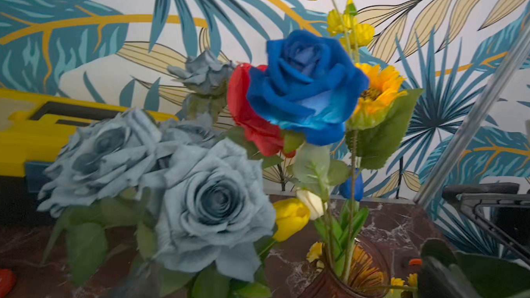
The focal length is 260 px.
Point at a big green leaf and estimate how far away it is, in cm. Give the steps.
Pixel: (378, 141)
Endpoints: (360, 163), (417, 88)
Size in the image = sqrt((417 - 360)^2 + (163 - 88)^2) = 94 px
True size: about 8.8 cm
Distance = focal length * true size / size in the image = 260 * 8.8 / 94 = 24.3 cm
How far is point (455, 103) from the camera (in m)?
0.802
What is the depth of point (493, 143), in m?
0.776
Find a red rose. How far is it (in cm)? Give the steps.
Pixel: (264, 133)
Endpoints: (233, 72), (271, 155)
Size in the image = sqrt((271 - 233)^2 + (155 - 72)^2) = 91 px
True size: about 7.6 cm
Distance = focal length * true size / size in the image = 260 * 7.6 / 91 = 21.7 cm
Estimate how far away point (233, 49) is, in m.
0.571
